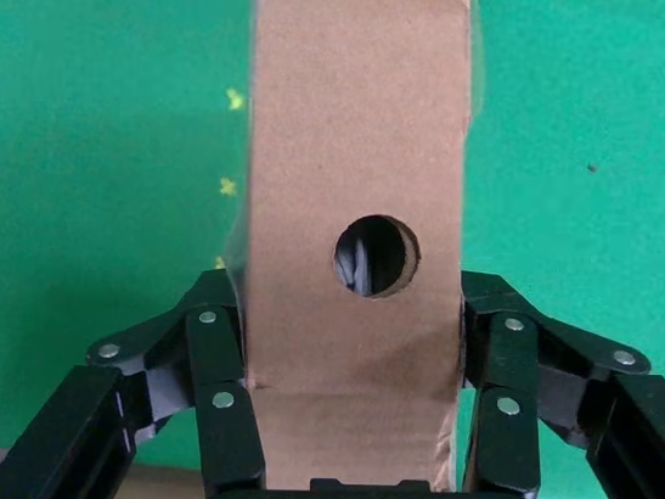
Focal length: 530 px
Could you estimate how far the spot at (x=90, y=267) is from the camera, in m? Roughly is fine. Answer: About 0.36 meters
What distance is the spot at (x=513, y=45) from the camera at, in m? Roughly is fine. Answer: About 0.39 meters
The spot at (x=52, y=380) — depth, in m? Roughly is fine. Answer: About 0.36 meters
